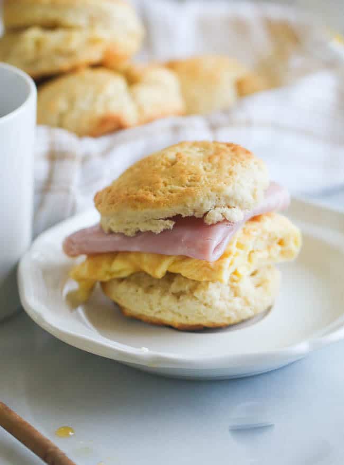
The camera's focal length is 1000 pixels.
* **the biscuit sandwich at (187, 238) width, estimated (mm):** 91
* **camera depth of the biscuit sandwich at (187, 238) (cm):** 41
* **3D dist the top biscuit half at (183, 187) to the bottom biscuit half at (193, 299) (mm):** 47
